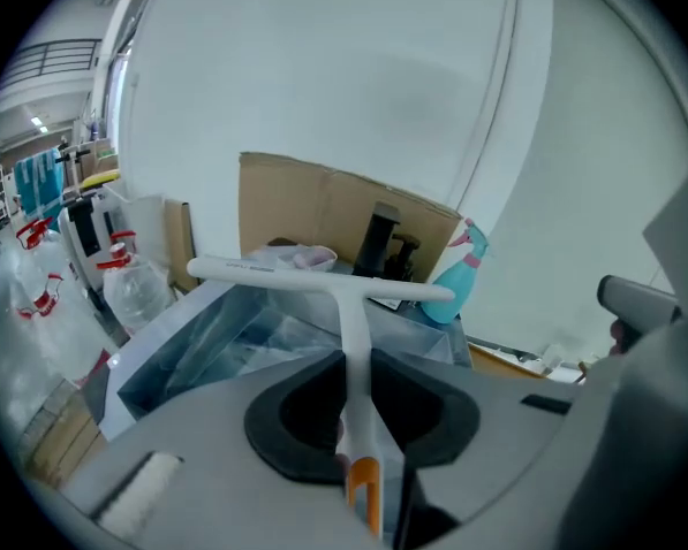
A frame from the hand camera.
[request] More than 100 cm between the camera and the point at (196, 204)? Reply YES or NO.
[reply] NO.
